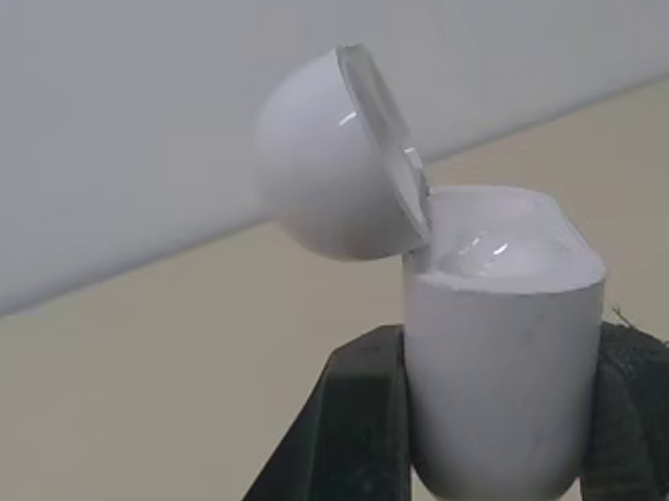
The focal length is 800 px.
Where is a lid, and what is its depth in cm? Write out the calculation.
Location: (338, 166)
Endpoints: (297, 69), (373, 258)
Size in pixels = sqrt((373 - 297)^2 + (258 - 69)^2) = 204 px
Actual size ≈ 2.0 cm
Depth = focal length * actual size / size in pixels = 800 * 2.0 / 204 = 7.8 cm
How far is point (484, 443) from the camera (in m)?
0.079
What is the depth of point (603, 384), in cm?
8.1
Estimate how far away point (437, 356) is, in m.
0.078
